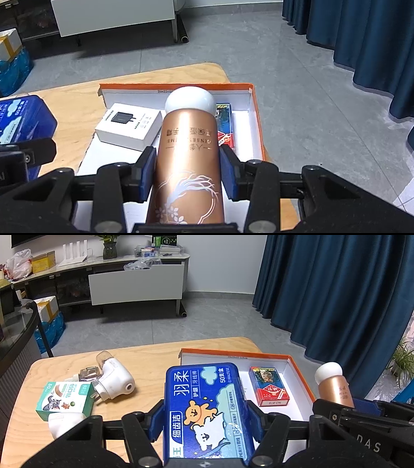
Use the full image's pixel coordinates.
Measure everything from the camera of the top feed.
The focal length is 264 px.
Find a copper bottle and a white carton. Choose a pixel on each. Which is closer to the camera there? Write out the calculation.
Copper bottle: at (189, 159), depth ≈ 11.9 cm
White carton: at (129, 125), depth ≈ 33.6 cm
Depths: 11.9 < 33.6
Closer to the camera: copper bottle
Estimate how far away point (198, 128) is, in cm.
13.3
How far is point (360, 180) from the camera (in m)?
0.646
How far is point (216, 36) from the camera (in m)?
1.503
